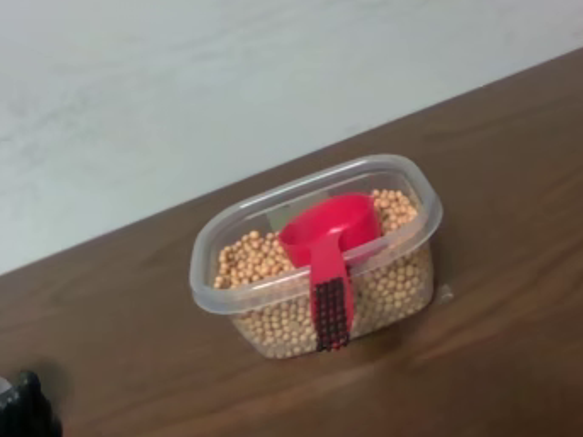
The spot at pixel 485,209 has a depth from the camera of 41.8 cm.
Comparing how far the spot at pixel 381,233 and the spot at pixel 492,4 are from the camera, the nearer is the spot at pixel 381,233.
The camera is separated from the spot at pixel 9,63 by 54.8 cm.
